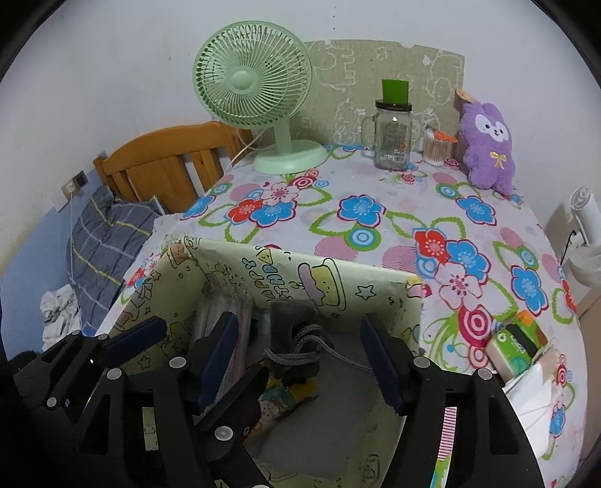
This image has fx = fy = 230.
Query: Say the depth of the yellow cartoon-print box at [361, 293]. In cm, please. Format: JSON
Result: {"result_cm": 14.7}
Query: Between the yellow printed pouch at [286, 394] and the flowered counter at [376, 233], which is at greater depth? Format: JSON
Result: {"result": "flowered counter"}
Query: Distance, the green fan at [255, 86] to the flowered counter at [376, 233], in cm? Format: JSON
Result: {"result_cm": 29.4}
Query: 12 cm: is the green fan at [255, 86] farther than that from the camera? Format: JSON
Result: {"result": true}
Query: Pixel [300, 315] or pixel [149, 277], which one's closer? Format: JSON
Result: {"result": "pixel [300, 315]"}
Query: What depth does the camera see pixel [298, 288] at, in cm? Format: JSON
Result: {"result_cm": 16.9}
Query: Depth to pixel [295, 455], please. In cm, please. Format: JSON
Result: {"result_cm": 13.2}
